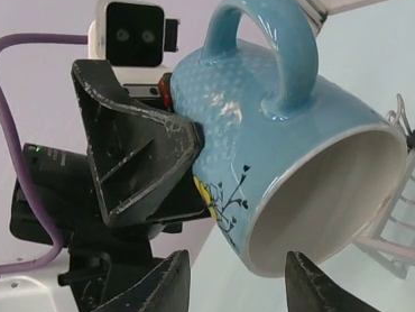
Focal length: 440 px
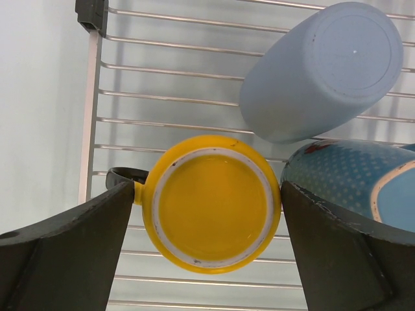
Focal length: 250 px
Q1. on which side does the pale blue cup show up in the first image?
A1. Right.

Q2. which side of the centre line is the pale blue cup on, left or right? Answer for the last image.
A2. Right.

